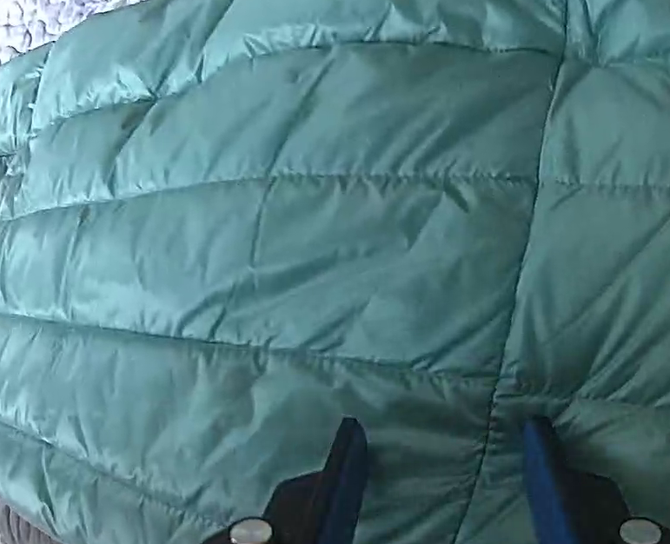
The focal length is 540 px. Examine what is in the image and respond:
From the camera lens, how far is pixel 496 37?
0.149m

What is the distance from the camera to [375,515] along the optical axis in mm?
117

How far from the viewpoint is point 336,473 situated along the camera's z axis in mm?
99

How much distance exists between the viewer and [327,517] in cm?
8.7

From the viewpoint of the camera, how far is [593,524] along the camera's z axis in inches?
2.89

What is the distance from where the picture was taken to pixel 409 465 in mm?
118

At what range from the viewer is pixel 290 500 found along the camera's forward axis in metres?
0.091

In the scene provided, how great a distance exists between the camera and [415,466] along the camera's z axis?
0.118m
